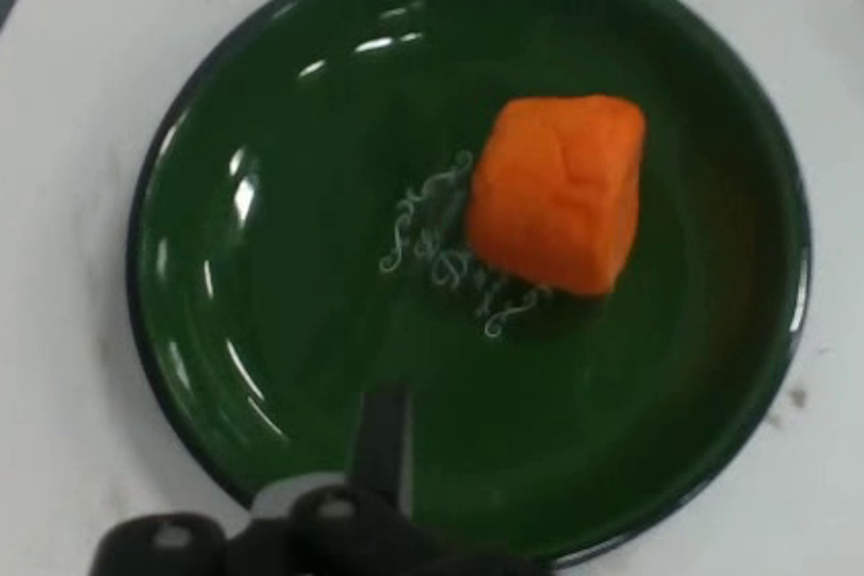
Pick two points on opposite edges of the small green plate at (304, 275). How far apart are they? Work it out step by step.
Real span ≈ 22.0 cm
Opposite edges: (141, 175), (803, 301)
Apparent span = √((803 − 141)² + (301 − 175)²) = 674 px
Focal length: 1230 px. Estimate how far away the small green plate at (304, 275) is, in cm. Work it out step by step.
Distance from the camera = focal length × real span / apparent span = 1230 × 22.0 / 674 = 40.1 cm
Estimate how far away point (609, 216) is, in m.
0.382
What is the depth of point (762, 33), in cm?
46.6
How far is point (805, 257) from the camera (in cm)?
39.4
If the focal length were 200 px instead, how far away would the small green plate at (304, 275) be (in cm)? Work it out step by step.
Distance from the camera = focal length × real span / apparent span = 200 × 22.0 / 674 = 6.5 cm
